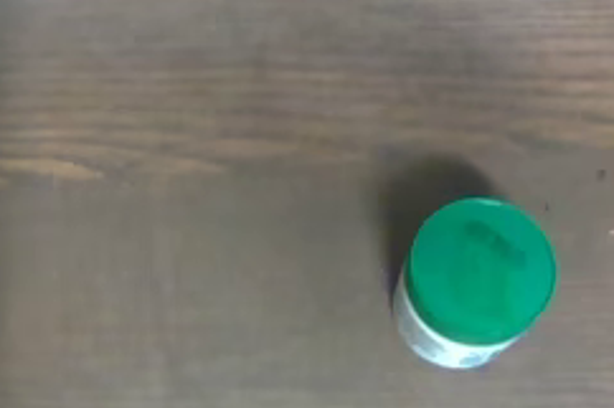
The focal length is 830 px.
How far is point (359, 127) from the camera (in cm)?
49.0
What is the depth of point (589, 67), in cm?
48.8
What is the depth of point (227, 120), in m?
0.50
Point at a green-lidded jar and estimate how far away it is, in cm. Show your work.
Pixel: (478, 269)
Endpoints: (408, 252), (537, 316)
Span in pixels = sqrt((537 - 408)^2 + (316 - 252)^2) = 144 px
Actual span: about 6.3 cm
Depth = focal length * actual span / span in pixels = 830 * 6.3 / 144 = 36.3 cm
